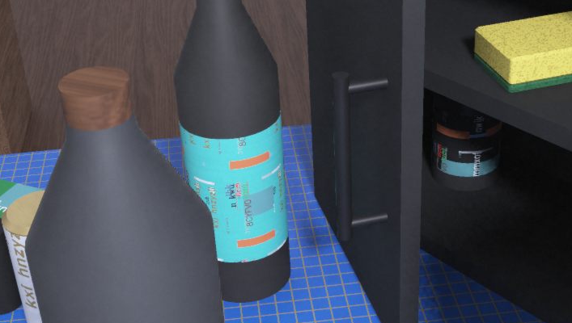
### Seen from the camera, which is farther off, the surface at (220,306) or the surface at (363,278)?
the surface at (363,278)

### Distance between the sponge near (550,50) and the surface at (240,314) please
12.0in

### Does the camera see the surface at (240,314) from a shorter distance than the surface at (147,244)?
no

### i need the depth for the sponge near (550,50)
26.9in

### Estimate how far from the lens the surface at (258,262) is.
29.6in

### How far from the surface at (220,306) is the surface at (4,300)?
13.9in

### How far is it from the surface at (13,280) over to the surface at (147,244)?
15.1in

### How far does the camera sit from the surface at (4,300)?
30.2in

